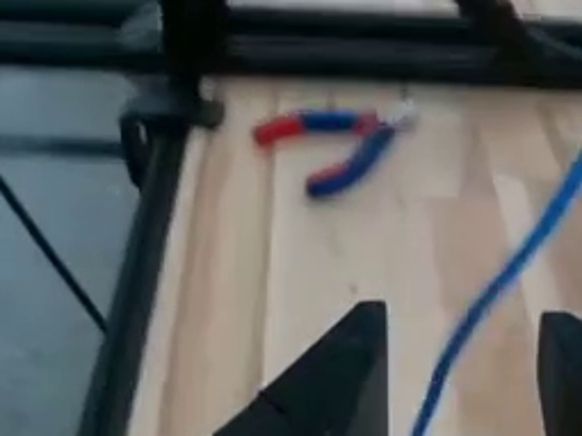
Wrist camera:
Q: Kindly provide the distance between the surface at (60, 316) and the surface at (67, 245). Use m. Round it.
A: 0.16 m
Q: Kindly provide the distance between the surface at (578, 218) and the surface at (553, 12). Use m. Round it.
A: 0.24 m
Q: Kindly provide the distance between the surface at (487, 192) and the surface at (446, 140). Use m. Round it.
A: 0.05 m
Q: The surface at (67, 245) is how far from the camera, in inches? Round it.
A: 56 in
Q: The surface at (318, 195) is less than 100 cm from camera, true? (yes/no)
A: yes
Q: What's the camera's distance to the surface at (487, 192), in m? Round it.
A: 0.42 m
